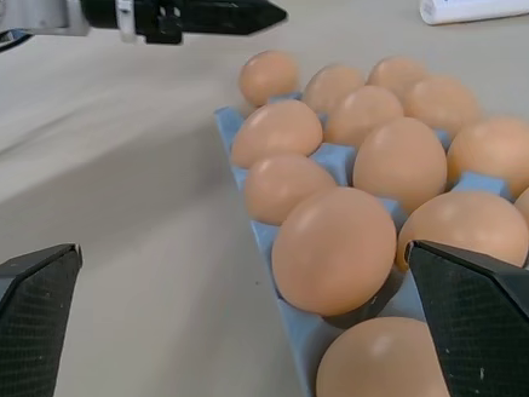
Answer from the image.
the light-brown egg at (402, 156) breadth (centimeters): 4
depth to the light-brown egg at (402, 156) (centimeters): 21
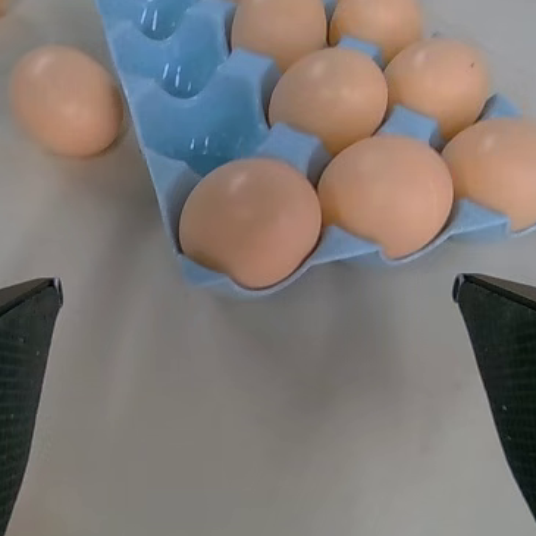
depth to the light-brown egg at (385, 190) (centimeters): 18
